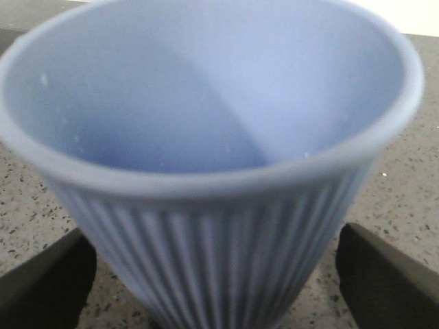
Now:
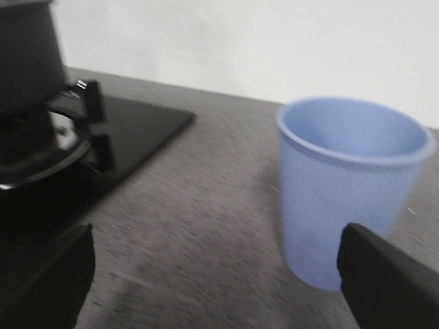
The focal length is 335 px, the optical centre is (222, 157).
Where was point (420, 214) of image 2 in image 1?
[399, 183]
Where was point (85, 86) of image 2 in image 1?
out of view
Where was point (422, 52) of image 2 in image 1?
out of view
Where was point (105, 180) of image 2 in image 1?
out of view
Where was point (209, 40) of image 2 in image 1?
out of view
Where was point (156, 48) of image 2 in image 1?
out of view
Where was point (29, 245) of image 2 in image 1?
out of view
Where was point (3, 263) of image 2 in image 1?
out of view
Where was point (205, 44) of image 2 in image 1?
out of view
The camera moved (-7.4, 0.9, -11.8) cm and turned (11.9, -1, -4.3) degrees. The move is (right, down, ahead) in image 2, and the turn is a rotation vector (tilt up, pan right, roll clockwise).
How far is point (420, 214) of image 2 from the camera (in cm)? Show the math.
Match in image 1: (399, 183)
Lens distortion: small
Without the rotation = (399, 183) rotated by (-11.9, 1, 4.3) degrees = (409, 270)
Shift in y = 270 - 214 = 56 px
Pixels from centre = 270 - 157 = 113 px
Depth = (focal length · move down - pixels from centre · move ahead) / shift = (335 · 0.9 - 113 · (-11.8)) / 56 = (301.5 - (-1333.4)) / 56 = 1634.9 / 56 = 29.2 cm
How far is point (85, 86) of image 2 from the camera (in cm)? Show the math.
Match in image 1: out of view, so can't triangulate
Estimated depth ≈ 36.2 cm
